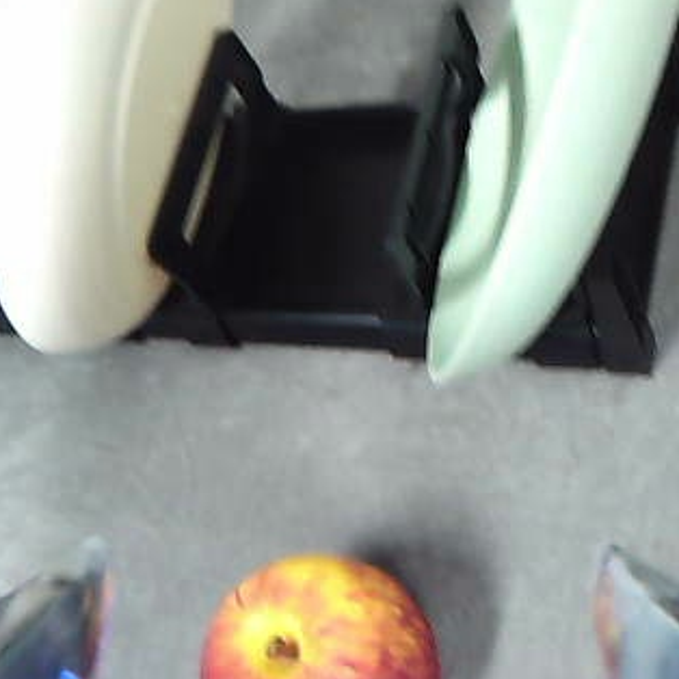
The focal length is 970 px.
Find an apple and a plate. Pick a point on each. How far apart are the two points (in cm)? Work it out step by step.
Apple: at (321, 654), depth ≈ 28.7 cm
Plate: at (109, 5), depth ≈ 29.3 cm
Gap in the image plane ≈ 20.3 cm
Depth gap = 29.3 − 28.7 = 0.6 cm
Straight-line distance = √(gap in the image plane² + depth gap²) = √(20.3² + 0.6²) = 20.3 cm
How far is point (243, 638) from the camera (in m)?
0.303
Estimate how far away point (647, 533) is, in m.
0.327
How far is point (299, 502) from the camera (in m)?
0.384
